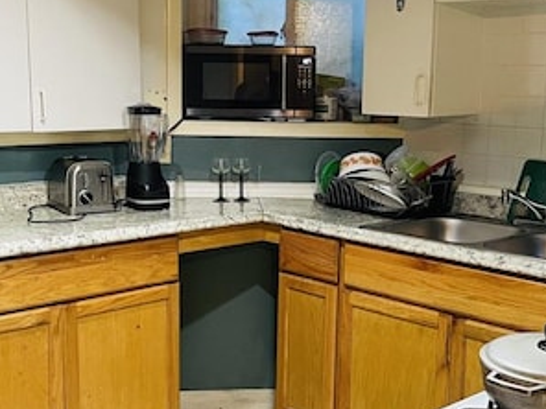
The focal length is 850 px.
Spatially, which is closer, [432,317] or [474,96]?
[432,317]

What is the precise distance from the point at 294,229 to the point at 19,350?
107cm

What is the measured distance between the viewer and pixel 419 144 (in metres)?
3.57

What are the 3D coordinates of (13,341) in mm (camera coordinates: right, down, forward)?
(-792, 420, 2576)

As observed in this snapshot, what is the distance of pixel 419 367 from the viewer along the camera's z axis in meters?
2.76

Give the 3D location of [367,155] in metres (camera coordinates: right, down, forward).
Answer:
(0.37, -0.19, 3.30)

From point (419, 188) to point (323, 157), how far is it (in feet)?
1.61

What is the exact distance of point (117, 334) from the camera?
2.83 metres

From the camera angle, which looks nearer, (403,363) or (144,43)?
(403,363)

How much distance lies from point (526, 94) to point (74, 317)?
185 centimetres

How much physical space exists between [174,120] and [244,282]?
0.75 meters

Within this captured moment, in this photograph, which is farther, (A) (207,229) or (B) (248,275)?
(B) (248,275)

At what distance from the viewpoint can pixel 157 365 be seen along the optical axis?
117 inches

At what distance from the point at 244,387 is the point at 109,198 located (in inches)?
43.5

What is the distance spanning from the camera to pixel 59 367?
2.69 m

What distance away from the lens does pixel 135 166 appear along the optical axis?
10.5ft

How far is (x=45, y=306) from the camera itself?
8.62 feet

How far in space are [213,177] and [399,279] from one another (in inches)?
43.2

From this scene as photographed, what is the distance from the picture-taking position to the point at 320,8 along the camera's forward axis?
3.71 metres

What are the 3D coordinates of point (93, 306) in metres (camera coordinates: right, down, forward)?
(-0.58, 0.33, 2.74)

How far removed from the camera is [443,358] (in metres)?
2.68
